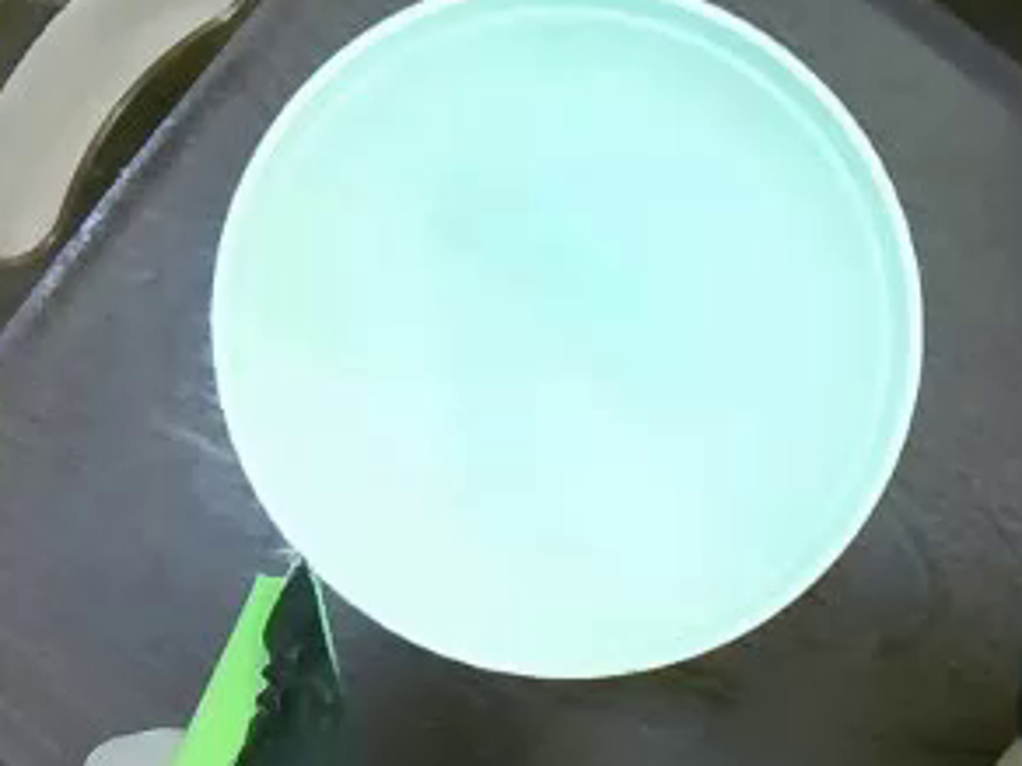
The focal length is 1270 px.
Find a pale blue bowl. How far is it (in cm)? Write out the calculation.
Pixel: (565, 281)
Opposite edges: (211, 327), (918, 327)
Size in the image = 918 - 211 = 707 px
Physical size ≈ 11.2 cm
Distance = focal length * physical size / size in the image = 1270 * 11.2 / 707 = 20.1 cm
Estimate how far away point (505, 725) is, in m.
0.235
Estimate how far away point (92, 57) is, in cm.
24.8
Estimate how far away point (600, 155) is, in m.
0.210
